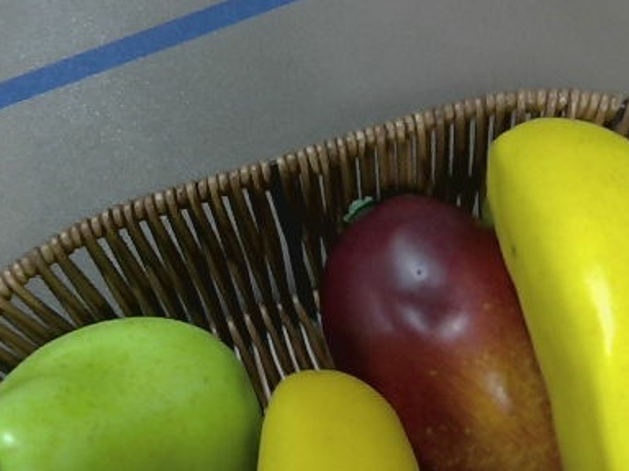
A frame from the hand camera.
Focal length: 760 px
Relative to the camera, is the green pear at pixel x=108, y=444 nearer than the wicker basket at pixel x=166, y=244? yes
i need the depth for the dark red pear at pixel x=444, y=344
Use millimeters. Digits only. 185
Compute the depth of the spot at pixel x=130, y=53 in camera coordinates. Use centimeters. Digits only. 28.0
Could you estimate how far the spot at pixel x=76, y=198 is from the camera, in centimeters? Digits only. 26.4
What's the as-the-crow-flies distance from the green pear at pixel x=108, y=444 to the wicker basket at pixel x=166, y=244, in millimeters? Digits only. 75
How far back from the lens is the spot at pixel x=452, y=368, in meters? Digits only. 0.184
